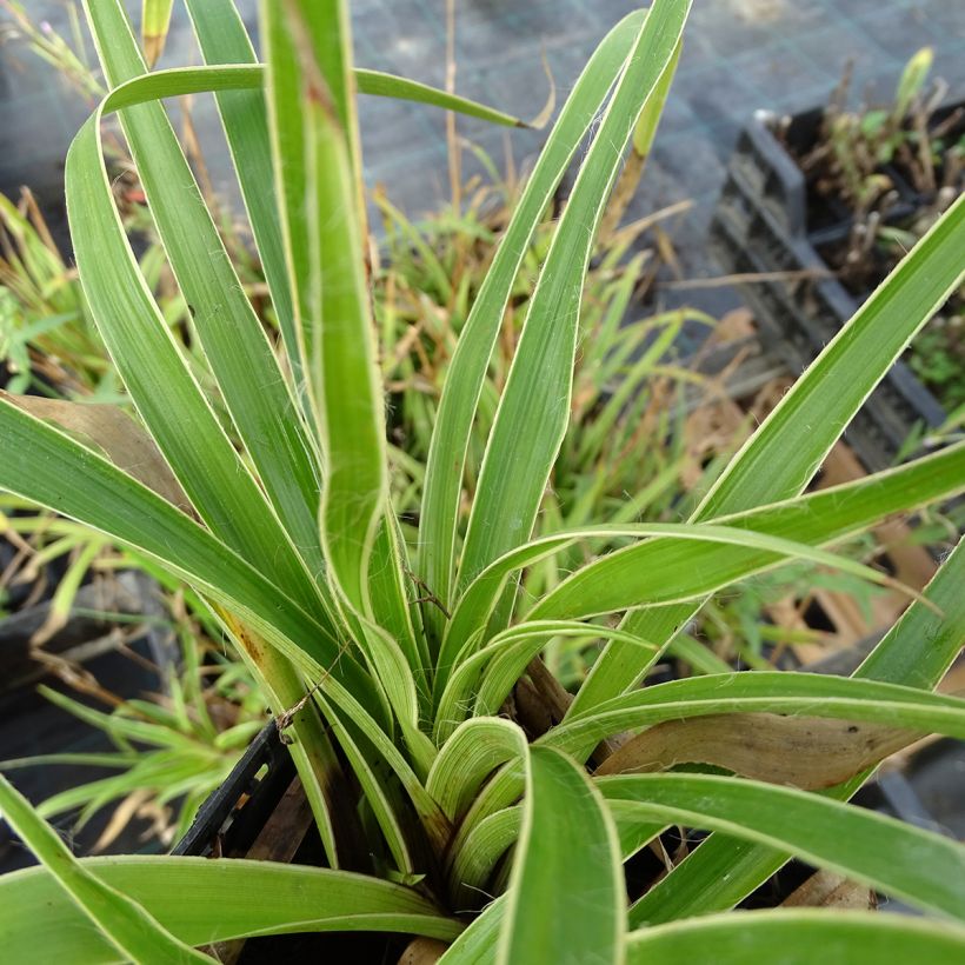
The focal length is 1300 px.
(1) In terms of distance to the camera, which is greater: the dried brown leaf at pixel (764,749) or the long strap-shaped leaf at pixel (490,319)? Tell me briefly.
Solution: The long strap-shaped leaf, it's more distant.
